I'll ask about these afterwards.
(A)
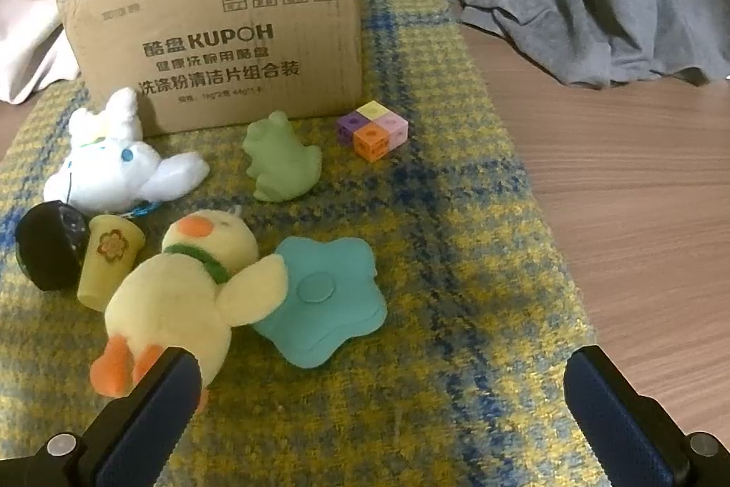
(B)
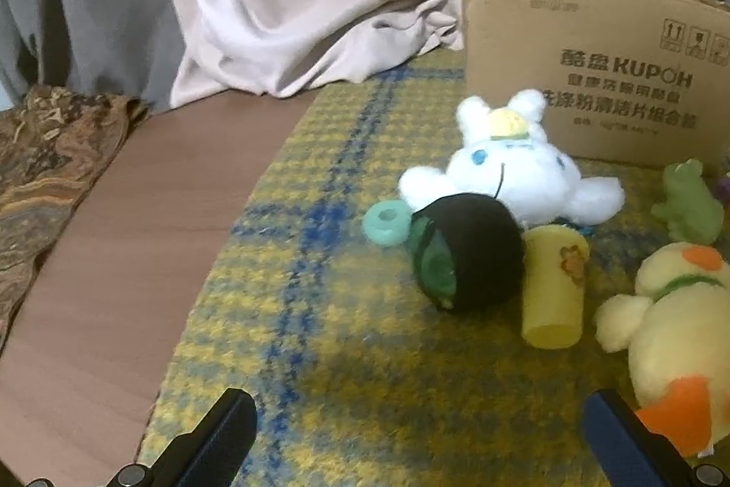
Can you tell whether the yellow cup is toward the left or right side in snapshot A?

left

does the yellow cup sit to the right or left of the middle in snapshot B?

right

